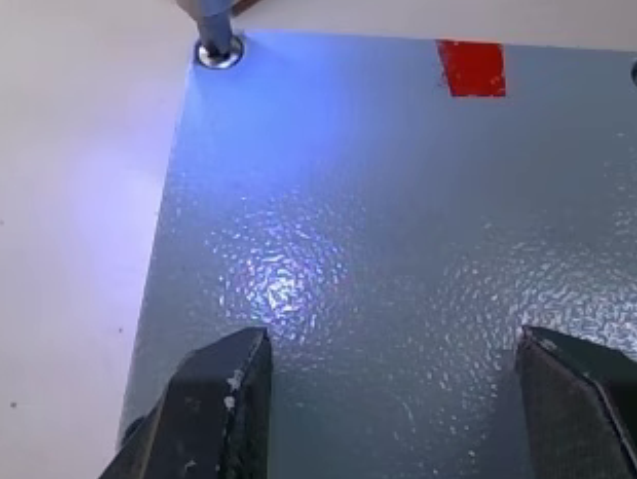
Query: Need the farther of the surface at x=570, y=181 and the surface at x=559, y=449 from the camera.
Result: The surface at x=570, y=181
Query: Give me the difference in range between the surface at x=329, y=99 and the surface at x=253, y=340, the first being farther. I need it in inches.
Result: Around 1.3 inches
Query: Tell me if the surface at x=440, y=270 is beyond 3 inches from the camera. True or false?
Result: True
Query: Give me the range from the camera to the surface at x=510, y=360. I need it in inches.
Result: Around 4.0 inches
